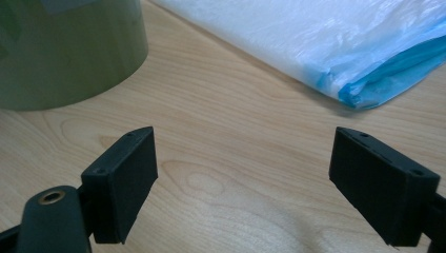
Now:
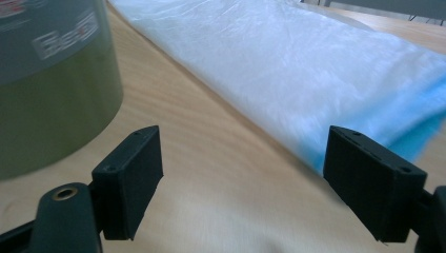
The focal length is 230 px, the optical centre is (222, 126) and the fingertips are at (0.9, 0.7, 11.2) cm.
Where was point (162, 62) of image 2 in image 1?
[181, 26]
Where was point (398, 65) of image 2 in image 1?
[403, 5]
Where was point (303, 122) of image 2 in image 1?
[307, 53]
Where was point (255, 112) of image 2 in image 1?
[263, 50]
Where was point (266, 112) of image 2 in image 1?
[274, 48]
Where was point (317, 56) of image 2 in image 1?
[324, 7]
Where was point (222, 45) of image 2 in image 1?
[235, 8]
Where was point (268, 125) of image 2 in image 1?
[276, 59]
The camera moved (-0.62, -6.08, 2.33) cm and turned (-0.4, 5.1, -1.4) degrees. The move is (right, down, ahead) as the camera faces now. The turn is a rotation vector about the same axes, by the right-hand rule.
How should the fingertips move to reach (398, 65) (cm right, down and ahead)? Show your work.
In image 1: (403, 5)
Lens distortion: small
Corrected for the turn = (403, 5) rotated by (0.4, -5.1, 1.4) degrees = (375, 15)
Disparity in y = 15 - 65 = -50 px
Pixels from centre = 15 - 126 = -111 px
Depth = (focal length · move down - pixels from centre · move ahead) / disparity = (230 · (-6.08) - (-111) · 2.33) / (-50) = (-1398.4 - (-258.63)) / (-50) = -1139.77 / (-50) = 22.8 cm
Right of the camera ≈ 17.6 cm
Down from the camera ≈ -6.0 cm
From the fingertips = (right, down, depth) - fingertips = (17.6, -6.0, 22.8) - (0.9, 0.7, 11.2) = (16.7, -6.7, 11.6) cm
Would the fingertips close on that exact spot? no
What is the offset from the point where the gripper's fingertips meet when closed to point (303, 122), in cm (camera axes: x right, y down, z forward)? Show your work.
In image 1: (307, 53)
Lens distortion: small
Corrected for the turn = (307, 53) rotated by (0.4, -5.1, 1.4) degrees = (286, 55)
Disparity in y = 55 - 122 = -67 px
Pixels from centre = 55 - 126 = -71 px
Depth = (focal length · move down - pixels from centre · move ahead) / disparity = (230 · (-6.08) - (-71) · 2.33) / (-67) = (-1398.4 - (-165.43)) / (-67) = -1232.97 / (-67) = 18.4 cm
Right of the camera = (x - centre x) · depth / focal length = (303 - 222) · 18.4 / 230 = 6.5 cm
Down from the camera = (y - centre y) · depth / focal length = (122 - 126) · 18.4 / 230 = -0.3 cm
From the fingertips = (right, down, depth) - fingertips = (6.5, -0.3, 18.4) - (0.9, 0.7, 11.2) = (5.6, -1.0, 7.2) cm
Would the fingertips close on that exact spot? no
